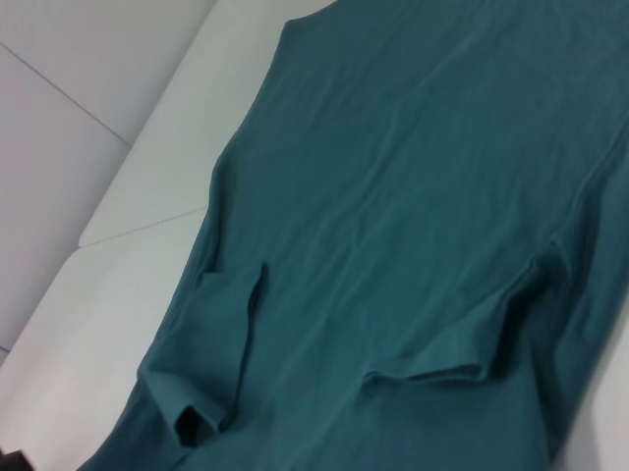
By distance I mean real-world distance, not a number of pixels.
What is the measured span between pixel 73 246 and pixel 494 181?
2.538ft

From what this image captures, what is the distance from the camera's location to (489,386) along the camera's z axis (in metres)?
0.293

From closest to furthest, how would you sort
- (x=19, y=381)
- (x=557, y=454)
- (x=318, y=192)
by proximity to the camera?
(x=557, y=454) < (x=318, y=192) < (x=19, y=381)

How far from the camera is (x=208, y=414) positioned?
40.9 centimetres

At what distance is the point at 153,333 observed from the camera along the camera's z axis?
0.580 meters

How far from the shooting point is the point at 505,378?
0.947 feet

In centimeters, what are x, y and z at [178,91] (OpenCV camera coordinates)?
(-24.3, -25.3, 102.8)

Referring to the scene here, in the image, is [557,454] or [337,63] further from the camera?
[337,63]

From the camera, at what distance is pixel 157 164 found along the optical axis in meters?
0.878

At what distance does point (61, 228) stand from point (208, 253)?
490 millimetres

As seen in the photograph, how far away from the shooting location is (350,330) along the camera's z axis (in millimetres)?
386

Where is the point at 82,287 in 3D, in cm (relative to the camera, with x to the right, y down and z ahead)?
(-31.5, 6.4, 79.5)

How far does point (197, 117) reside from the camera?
87.9 centimetres

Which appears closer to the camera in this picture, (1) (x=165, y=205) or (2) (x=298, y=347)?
(2) (x=298, y=347)

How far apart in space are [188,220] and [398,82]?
293 mm

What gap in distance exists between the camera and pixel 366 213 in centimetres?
45.4

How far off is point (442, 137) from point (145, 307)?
14.16 inches

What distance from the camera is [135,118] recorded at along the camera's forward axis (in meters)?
1.068

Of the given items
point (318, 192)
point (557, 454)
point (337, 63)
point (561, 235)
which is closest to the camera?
point (557, 454)

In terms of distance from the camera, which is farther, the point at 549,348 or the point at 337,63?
the point at 337,63

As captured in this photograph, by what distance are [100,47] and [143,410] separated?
0.755 m

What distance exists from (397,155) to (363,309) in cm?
14.3

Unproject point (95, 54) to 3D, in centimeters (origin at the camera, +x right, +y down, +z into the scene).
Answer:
(-38.3, -31.5, 102.6)
